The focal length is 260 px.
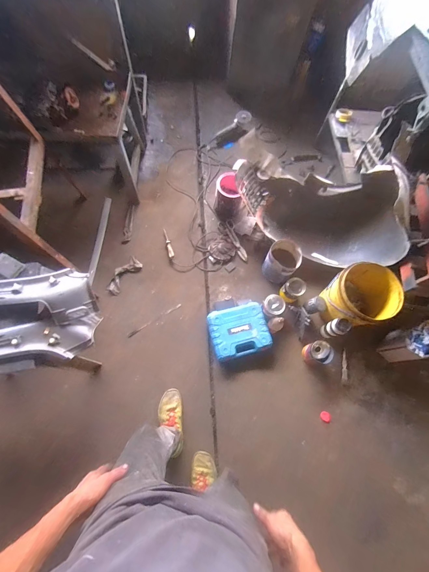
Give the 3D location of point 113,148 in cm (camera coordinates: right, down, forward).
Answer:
(-54.6, -74.1, 140.8)

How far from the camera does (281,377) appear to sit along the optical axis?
127.5 centimetres

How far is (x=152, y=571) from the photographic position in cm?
26.5

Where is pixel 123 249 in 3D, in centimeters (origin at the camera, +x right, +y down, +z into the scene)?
(-49.9, -20.0, 143.8)

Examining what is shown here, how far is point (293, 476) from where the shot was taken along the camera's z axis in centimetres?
113.5

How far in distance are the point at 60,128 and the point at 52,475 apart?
1.605 m

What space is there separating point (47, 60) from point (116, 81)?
28.8 centimetres

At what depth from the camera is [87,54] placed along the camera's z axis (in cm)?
120.7

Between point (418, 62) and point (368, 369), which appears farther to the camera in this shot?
point (368, 369)

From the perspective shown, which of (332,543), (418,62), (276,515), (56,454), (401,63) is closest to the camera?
(276,515)

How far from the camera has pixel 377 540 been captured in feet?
3.582

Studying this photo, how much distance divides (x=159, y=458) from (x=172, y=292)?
81.0cm

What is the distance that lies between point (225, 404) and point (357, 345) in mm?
737

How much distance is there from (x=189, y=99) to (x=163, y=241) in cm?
113.8

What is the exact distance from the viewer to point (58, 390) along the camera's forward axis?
4.012 feet

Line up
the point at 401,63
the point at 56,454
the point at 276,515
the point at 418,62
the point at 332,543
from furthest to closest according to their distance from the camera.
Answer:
the point at 401,63, the point at 56,454, the point at 332,543, the point at 418,62, the point at 276,515

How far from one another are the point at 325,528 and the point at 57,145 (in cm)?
211.0

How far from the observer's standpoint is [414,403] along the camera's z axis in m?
1.228

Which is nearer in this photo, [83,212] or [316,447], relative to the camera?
[316,447]

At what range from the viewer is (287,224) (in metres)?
1.543

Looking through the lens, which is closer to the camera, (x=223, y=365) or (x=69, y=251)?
(x=223, y=365)

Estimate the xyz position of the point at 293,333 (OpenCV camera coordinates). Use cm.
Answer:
(39.5, 24.0, 130.8)

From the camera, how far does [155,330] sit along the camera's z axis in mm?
1320
